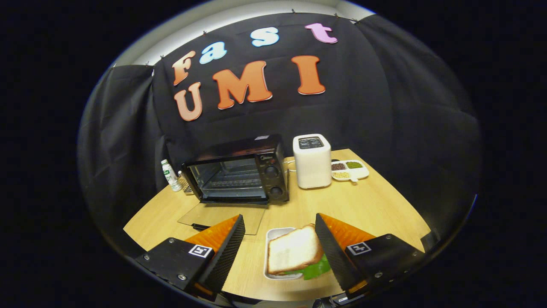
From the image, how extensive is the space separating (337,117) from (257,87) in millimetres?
484

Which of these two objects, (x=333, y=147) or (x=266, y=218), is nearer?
(x=266, y=218)

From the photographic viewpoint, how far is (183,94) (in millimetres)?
712

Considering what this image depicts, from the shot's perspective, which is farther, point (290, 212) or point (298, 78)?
point (298, 78)

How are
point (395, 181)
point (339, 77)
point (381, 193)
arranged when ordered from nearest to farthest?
1. point (381, 193)
2. point (339, 77)
3. point (395, 181)

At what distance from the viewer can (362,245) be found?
0.063 meters

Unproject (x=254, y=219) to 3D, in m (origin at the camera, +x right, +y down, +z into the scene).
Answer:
(-0.062, 0.188, 0.350)

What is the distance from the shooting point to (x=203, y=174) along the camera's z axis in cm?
44.7

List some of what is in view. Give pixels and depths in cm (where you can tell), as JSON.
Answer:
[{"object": "small white tray", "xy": [275, 235]}, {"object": "black toaster oven", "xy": [239, 173], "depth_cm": 52.4}, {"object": "white pop-up toaster", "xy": [312, 165], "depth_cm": 40.3}, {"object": "small white bottle", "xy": [171, 175], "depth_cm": 52.6}, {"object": "wooden table", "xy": [376, 205], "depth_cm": 29.8}]

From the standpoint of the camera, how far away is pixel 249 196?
400mm

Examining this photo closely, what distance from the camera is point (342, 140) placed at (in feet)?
2.445

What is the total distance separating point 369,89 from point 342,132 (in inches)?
14.41

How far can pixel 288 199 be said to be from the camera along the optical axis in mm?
395

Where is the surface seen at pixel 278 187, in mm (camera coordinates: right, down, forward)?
(3, 85, 366)

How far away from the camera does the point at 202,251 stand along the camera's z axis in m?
0.062

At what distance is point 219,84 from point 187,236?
2.871 feet

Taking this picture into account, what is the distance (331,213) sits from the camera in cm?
32.2

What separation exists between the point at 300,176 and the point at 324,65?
27.62 inches
